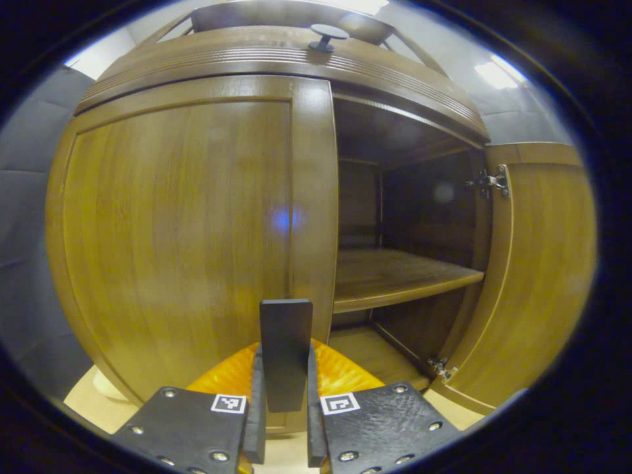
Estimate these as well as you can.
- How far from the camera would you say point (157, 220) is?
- 15.5 cm
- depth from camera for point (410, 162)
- 39.6 cm
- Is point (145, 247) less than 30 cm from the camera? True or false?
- True
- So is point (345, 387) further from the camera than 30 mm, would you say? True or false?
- True
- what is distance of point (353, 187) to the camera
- 57.0 cm
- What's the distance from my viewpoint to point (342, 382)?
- 7.6 cm
